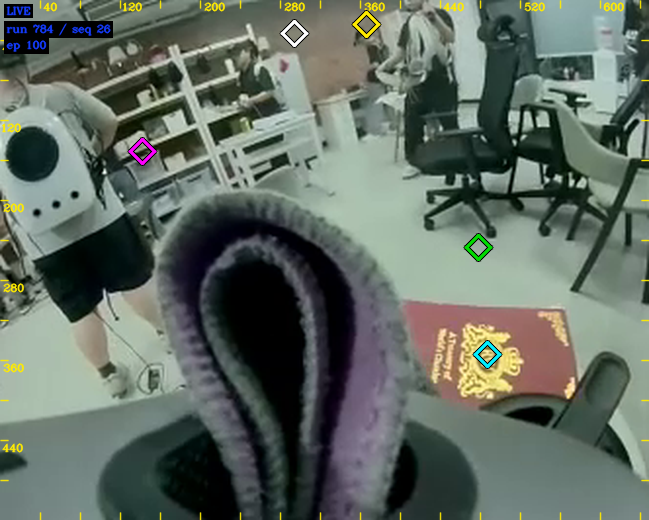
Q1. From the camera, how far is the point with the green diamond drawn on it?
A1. ~1.59 m

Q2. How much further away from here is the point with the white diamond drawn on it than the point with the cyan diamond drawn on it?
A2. ~3.31 m

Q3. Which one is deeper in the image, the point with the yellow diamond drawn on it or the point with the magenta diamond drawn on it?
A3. the point with the yellow diamond drawn on it

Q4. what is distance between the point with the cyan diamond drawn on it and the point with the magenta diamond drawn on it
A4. ~3.97 m

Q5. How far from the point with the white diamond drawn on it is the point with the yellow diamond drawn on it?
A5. ~1.36 m

